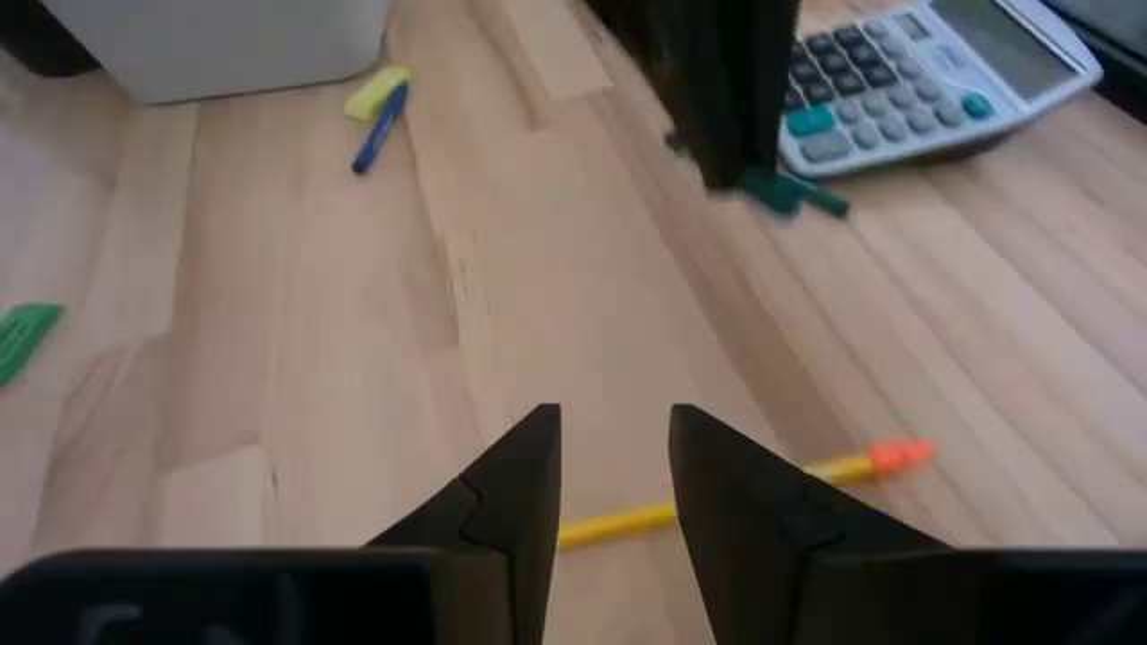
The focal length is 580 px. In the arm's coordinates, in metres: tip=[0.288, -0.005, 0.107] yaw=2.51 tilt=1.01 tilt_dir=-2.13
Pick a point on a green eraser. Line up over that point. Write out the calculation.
Green eraser: at (33, 314)
Going straight down, the gripper lands at: (635, 583)
Offset right in the image ~ -0.305 m
Offset up in the image ~ 0.134 m
Image right, in the arm's axes = (cos(yaw), sin(yaw)) = (cos(2.51), sin(2.51)) = (-0.807, 0.590)
Image up, in the arm's axes = (-sin(yaw), cos(yaw)) = (-0.590, -0.807)
Move = offset right * image right + offset up * image up = -0.305 * (-0.807, 0.590) + 0.134 * (-0.590, -0.807) = (0.167, -0.288) m
Target = tip + move = (0.288, -0.005) + (0.167, -0.288) = (0.455, -0.293) m
Distance to move = sqrt(0.167**2 + (-0.288)**2) = 0.333 m
Lined up already (within 0.02 m)? 0.333 >= 0.02, so no
